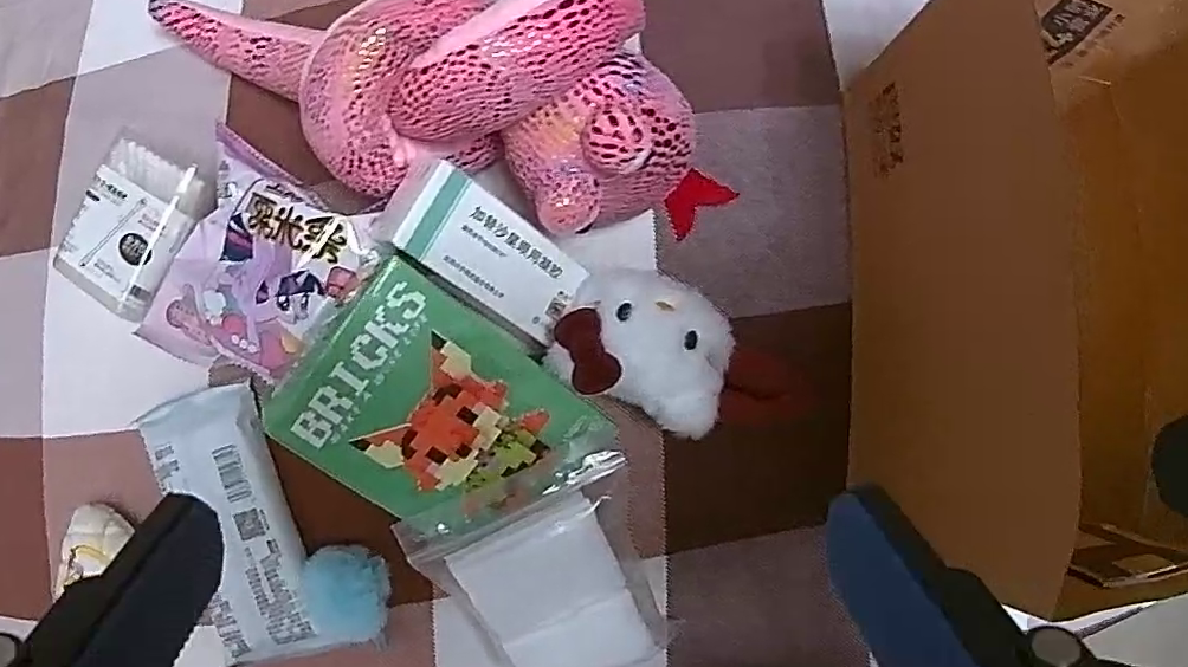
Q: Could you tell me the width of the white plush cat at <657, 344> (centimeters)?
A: Approximately 5.6cm
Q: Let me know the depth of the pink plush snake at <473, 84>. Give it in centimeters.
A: Approximately 25.4cm
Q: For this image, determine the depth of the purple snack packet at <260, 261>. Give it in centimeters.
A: Approximately 29.3cm
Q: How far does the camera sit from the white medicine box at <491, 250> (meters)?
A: Approximately 0.288m
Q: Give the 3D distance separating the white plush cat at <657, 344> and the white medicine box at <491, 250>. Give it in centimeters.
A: Approximately 7.5cm
